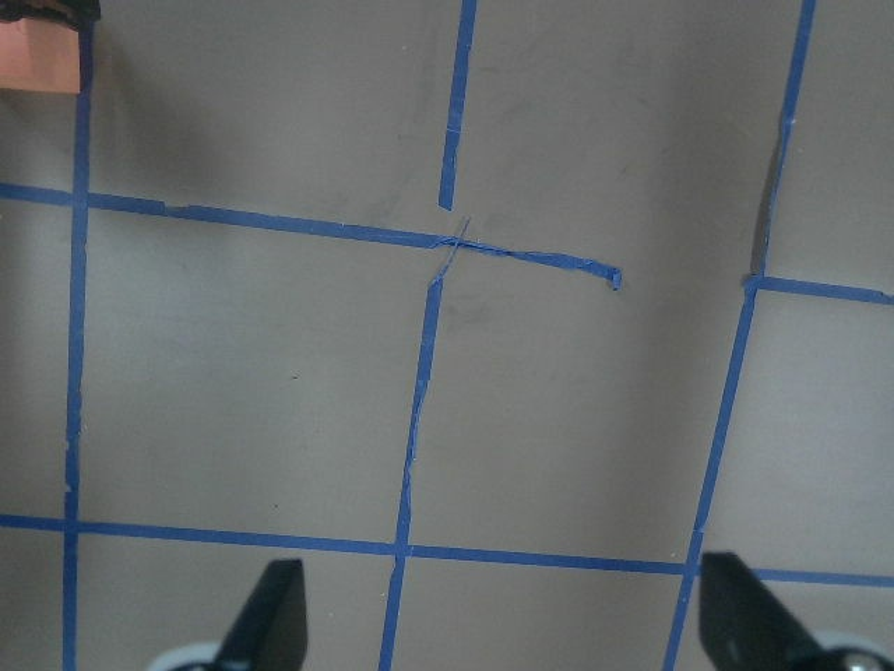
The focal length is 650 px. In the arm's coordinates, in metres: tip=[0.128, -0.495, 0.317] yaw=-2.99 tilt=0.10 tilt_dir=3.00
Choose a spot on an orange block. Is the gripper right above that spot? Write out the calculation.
Orange block: at (38, 49)
Going straight down, the gripper lands at: (427, 360)
Gap right in the image ~ -0.220 m
Gap up in the image ~ 0.200 m
Image right, in the arm's axes = (cos(yaw), sin(yaw)) = (cos(-2.99), sin(-2.99)) = (-0.989, -0.151)
Image up, in the arm's axes = (-sin(yaw), cos(yaw)) = (0.151, -0.989)
Move = gap right * image right + gap up * image up = -0.220 * (-0.989, -0.151) + 0.200 * (0.151, -0.989) = (0.248, -0.165) m
New position = tip + move = (0.128, -0.495) + (0.248, -0.165) = (0.376, -0.660) m
Length of the move = sqrt(0.248**2 + (-0.165)**2) = 0.298 m
Lined up (within 0.02 m)? 0.298 >= 0.02, so no
